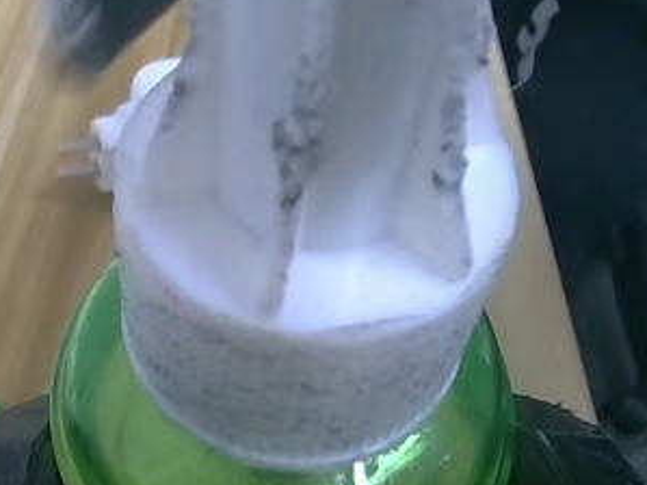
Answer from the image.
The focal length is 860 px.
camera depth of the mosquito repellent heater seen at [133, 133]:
2.3 inches
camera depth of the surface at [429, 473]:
2.7 inches
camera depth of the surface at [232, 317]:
2.1 inches
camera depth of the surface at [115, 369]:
2.7 inches
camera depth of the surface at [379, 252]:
2.2 inches
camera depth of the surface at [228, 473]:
2.5 inches
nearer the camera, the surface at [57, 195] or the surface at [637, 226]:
the surface at [57, 195]
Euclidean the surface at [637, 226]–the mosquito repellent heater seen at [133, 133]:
35.7 inches
